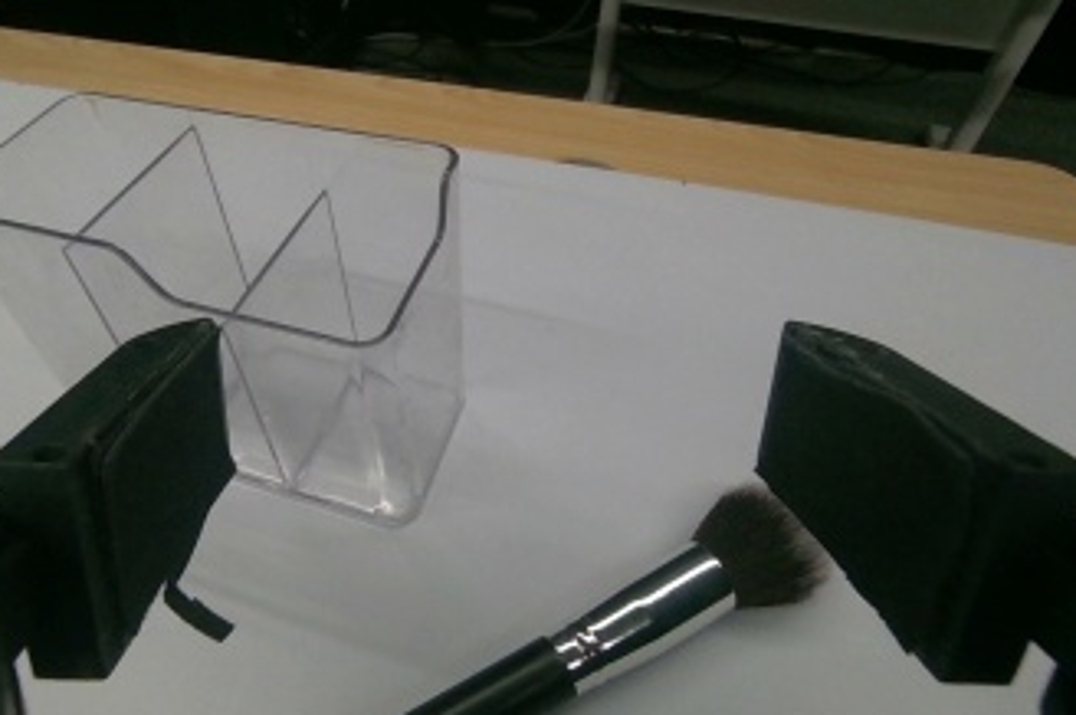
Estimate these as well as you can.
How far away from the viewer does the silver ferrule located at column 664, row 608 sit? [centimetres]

18.7

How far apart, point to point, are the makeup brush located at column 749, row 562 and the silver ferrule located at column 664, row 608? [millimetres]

26

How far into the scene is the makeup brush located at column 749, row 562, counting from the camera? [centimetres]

19.0

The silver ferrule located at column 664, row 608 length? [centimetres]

5.0

